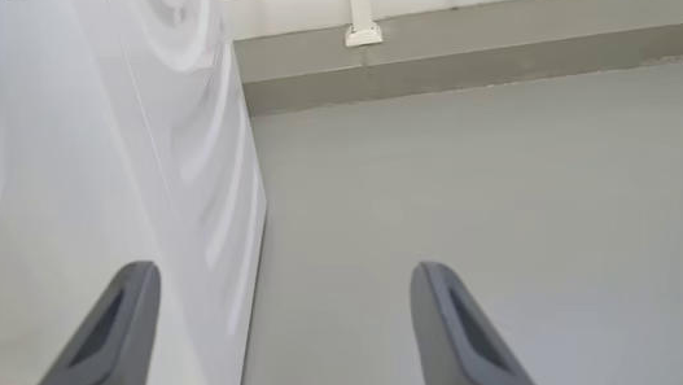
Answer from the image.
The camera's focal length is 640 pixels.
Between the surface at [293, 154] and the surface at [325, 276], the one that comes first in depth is the surface at [325, 276].
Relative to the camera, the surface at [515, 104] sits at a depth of 103.9 centimeters.
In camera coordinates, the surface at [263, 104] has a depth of 107.1 centimeters.
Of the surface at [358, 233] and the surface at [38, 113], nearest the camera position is the surface at [38, 113].
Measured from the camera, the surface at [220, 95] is 59.6 centimeters away.
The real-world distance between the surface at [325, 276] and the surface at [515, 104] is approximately 47.8 centimeters.
